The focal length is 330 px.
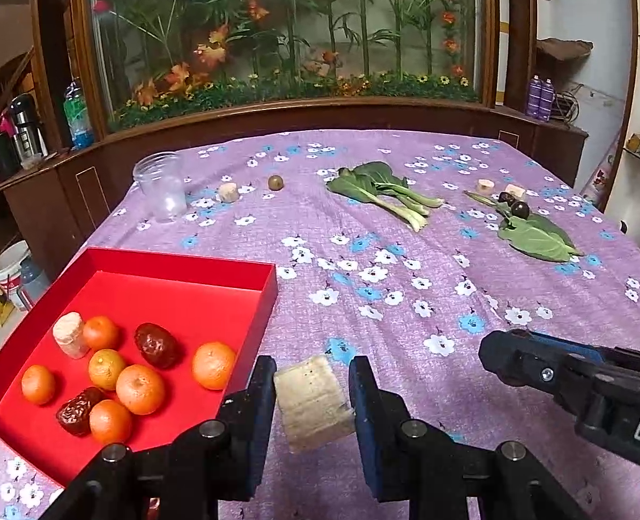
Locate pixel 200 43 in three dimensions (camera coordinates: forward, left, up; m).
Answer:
(1.079, 0.481, 0.902)

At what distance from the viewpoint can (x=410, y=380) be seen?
220 mm

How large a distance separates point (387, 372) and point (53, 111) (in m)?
1.676

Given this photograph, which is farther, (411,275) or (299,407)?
(411,275)

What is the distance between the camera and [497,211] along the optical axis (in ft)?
1.423

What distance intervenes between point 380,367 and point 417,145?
1.816 feet

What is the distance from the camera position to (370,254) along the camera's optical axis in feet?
1.122

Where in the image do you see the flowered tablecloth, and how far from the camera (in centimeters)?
[421, 293], 29.8 centimeters

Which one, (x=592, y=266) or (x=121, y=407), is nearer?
(x=121, y=407)

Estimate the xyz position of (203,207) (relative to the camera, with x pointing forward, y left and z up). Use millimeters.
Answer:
(458, 170, 79)

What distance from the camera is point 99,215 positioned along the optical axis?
1311 mm

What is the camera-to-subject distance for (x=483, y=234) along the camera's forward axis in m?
0.375

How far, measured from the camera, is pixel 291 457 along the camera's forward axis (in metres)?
0.180

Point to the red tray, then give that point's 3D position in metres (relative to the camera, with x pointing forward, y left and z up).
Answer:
[185,268], at (0.307, 0.133, -0.008)

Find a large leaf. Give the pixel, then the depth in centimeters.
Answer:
(537, 237), 35.6 centimeters

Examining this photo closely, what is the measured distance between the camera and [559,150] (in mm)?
1286

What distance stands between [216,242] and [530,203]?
0.483m

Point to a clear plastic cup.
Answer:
(161, 185)

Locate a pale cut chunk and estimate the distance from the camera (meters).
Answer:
(313,403), 0.099 meters

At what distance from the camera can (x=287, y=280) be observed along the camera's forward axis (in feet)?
1.062

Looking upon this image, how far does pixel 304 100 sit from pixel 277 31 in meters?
0.335

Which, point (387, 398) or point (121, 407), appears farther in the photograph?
point (121, 407)
